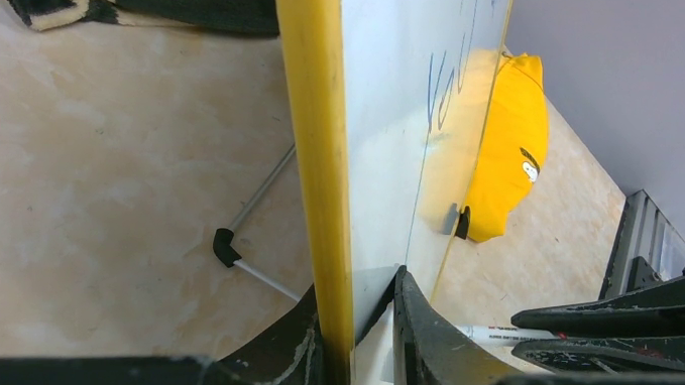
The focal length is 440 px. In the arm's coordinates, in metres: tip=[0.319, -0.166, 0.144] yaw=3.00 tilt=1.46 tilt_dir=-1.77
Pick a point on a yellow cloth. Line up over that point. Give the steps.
Yellow cloth: at (515, 141)
Where the gripper would land: (363, 283)
Gap right in the image ≈ 0.251 m
Gap up in the image ≈ 0.275 m
Image right, in the arm's axes = (cos(yaw), sin(yaw)) = (cos(3.00), sin(3.00)) = (-0.990, 0.141)
Image up, in the arm's axes = (-sin(yaw), cos(yaw)) = (-0.141, -0.990)
Move = gap right × image right + gap up × image up = 0.251 × (-0.990, 0.141) + 0.275 × (-0.141, -0.990) = (-0.287, -0.237) m
New position = tip + move = (0.319, -0.166) + (-0.287, -0.237) = (0.032, -0.403) m
Distance to move = √((-0.287)² + (-0.237)²) = 0.372 m
Lined up before moving (within 0.02 m)? 0.372 ≥ 0.02, so no
